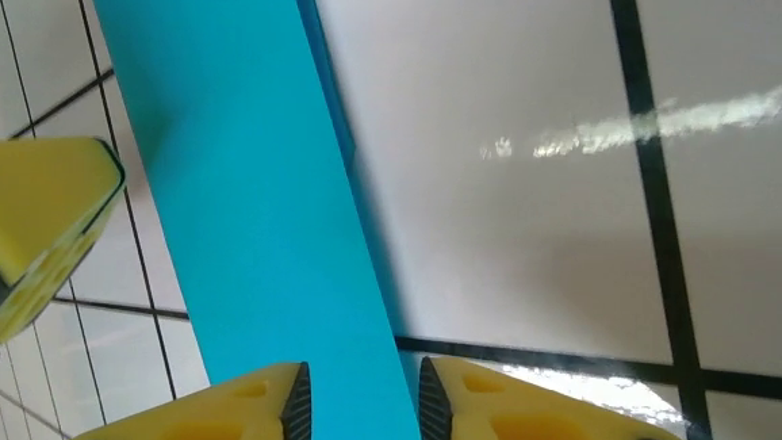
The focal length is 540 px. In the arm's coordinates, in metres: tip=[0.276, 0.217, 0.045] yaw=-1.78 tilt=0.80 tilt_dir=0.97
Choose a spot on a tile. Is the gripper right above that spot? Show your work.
Tile: pixel (464, 7)
Where the gripper would land: (471, 324)
Error right in the picture ≈ -0.002 m
Error up in the picture ≈ 0.066 m
Picture right, in the arm's axes = (cos(yaw), sin(yaw)) = (cos(-1.78), sin(-1.78)) = (-0.208, -0.978)
Picture up, in the arm's axes = (-sin(yaw), cos(yaw)) = (0.978, -0.208)
Move = error right · picture right + error up · picture up = -0.002 · (-0.208, -0.978) + 0.066 · (0.978, -0.208) = (0.065, -0.012) m
Target = tip + move = (0.276, 0.217) + (0.065, -0.012) = (0.341, 0.205) m
Distance to move = √(0.065² + (-0.012)²) = 0.066 m
Lined up (within 0.02 m)? 0.066 ≥ 0.02, so no
